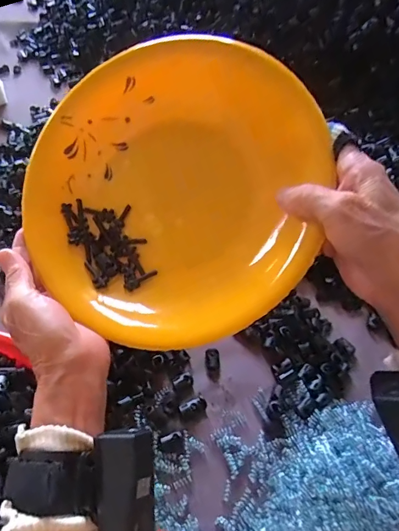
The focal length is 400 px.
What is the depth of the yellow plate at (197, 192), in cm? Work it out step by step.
Endpoints: (181, 33), (181, 349)
Physical size: about 25.5 cm
Apparent size = 349 - 33 = 316 px
Distance from the camera = focal length * physical size / apparent size = 400 * 25.5 / 316 = 32.3 cm
